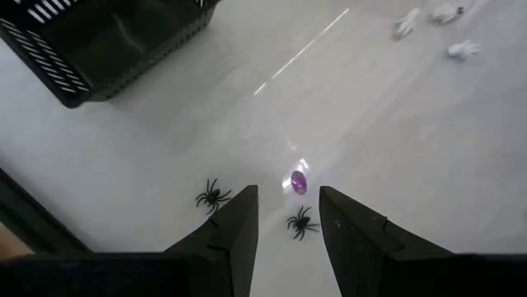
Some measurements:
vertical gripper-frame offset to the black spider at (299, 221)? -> 10.2 centimeters down
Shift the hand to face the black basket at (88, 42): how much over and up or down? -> 17.6 centimeters to the left, 6.7 centimeters up
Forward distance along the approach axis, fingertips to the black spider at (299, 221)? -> 13.2 centimeters
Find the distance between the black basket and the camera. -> 24.6 centimeters
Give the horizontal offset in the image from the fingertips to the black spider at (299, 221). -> 2.3 centimeters to the right
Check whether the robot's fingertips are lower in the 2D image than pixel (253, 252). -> no
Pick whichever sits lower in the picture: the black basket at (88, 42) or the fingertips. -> the fingertips
